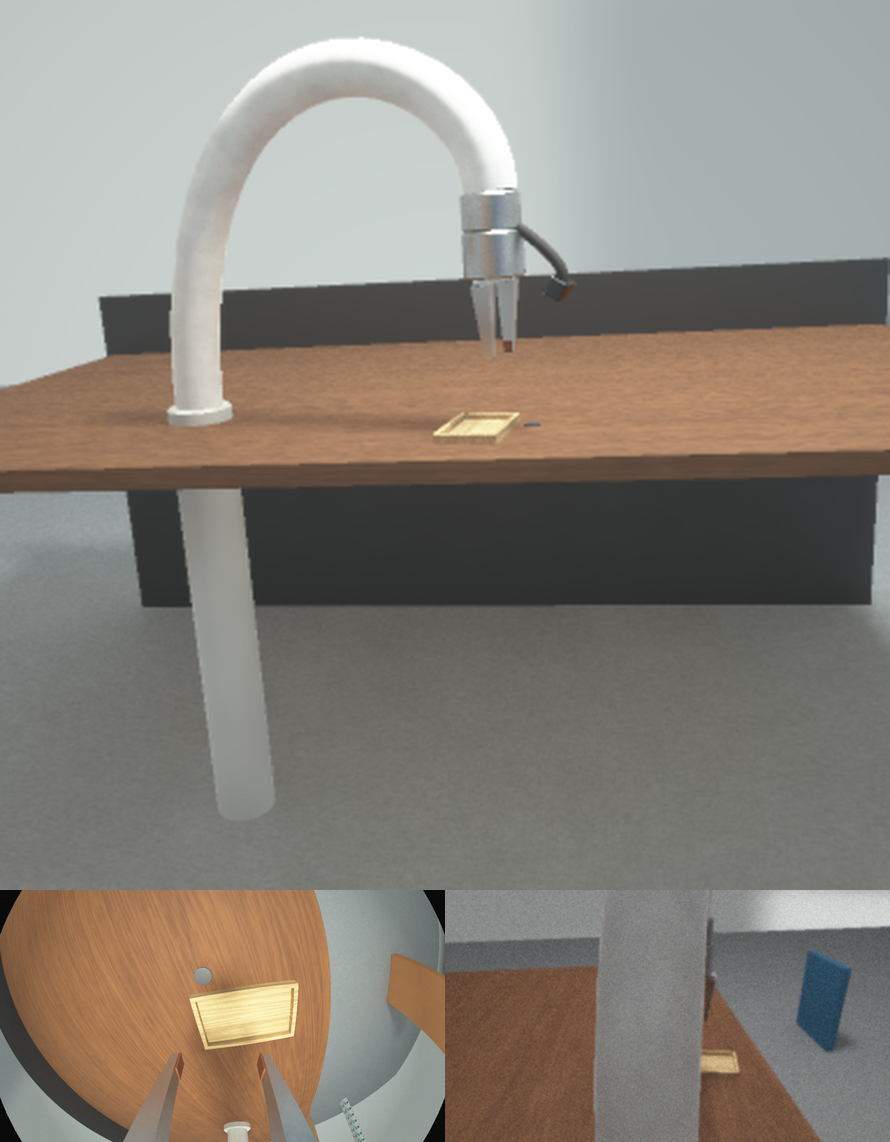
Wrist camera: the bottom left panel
Is the distance from the camera to the coin at (202,975) smaller than the distance from the camera to the surface at (98,1076)?
1: Yes
2: No
Answer: 1
Is the distance from the camera to the tray at (246,1013) smaller than the distance from the camera to the surface at (177,1111)?
1: Yes
2: No
Answer: 1
Is the distance from the camera to the surface at (359,937) smaller than the distance from the camera to the surface at (281,891)?
1: Yes
2: No
Answer: 2
Is the distance from the camera to the surface at (125,1037) smaller than the distance from the camera to the surface at (216,1089)?
1: No
2: Yes
Answer: 2
How far does the surface at (275,927) lie from the point of view of this shot?
1: 9.4 inches
2: 31.3 inches
3: 17.2 inches
4: 5.2 inches
Answer: 4
